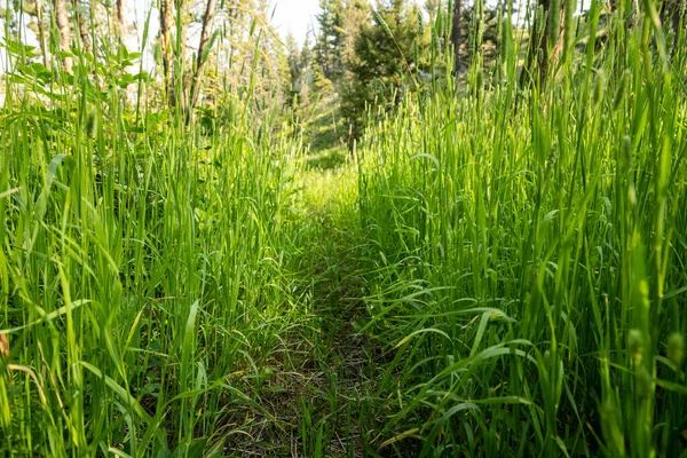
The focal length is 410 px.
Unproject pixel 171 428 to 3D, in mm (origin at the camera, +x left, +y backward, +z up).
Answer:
(410, -988, -476)

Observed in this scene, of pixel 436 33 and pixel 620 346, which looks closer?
pixel 620 346

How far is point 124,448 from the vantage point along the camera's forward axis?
0.86m

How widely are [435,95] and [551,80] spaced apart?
21.4 inches

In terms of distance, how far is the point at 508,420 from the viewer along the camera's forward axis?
29.0 inches

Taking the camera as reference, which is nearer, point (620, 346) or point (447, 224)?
point (620, 346)

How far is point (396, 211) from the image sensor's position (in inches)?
68.3

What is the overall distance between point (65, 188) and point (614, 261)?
3.54ft

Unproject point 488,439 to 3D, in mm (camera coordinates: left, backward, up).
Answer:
(-253, -725, -367)

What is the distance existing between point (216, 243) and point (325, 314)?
0.67m

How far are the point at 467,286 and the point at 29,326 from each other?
3.10 feet

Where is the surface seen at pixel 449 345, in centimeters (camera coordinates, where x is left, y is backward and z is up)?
(-26, -103, -29)

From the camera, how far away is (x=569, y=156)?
43.2 inches

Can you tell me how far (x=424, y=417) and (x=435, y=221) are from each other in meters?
0.58

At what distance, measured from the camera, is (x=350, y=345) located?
156 centimetres

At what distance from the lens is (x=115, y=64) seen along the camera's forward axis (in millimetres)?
1203

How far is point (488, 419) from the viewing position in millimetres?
864

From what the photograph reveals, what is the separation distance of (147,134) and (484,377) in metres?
0.93

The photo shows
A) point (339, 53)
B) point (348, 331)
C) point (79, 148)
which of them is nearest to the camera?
point (79, 148)

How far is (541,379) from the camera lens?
639mm

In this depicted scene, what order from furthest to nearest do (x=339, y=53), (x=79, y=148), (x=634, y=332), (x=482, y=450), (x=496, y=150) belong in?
(x=339, y=53) → (x=496, y=150) → (x=482, y=450) → (x=79, y=148) → (x=634, y=332)

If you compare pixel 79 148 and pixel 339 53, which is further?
pixel 339 53

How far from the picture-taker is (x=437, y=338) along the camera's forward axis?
1.14 m
